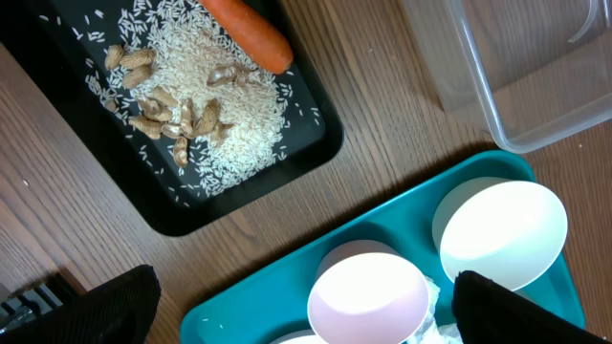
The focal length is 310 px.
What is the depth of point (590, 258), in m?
0.363
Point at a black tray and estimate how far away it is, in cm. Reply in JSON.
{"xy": [41, 42], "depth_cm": 24.3}
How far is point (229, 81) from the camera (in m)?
0.262
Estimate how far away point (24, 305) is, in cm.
31.1
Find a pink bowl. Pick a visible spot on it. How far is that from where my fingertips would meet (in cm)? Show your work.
Where the fingertips would meet: at (304, 282), depth ≈ 9.5 cm
Pink bowl: at (368, 300), depth ≈ 35.0 cm
Ahead = object depth - fingertip depth = 35.0 - 9.5 = 25.5 cm
Right of the fingertips ≈ 7.0 cm
Down from the fingertips ≈ 11.1 cm
Straight-line distance = sqrt(ahead^2 + right^2 + down^2) = sqrt(25.5^2 + 7.0^2 + 11.1^2) = 28.7 cm
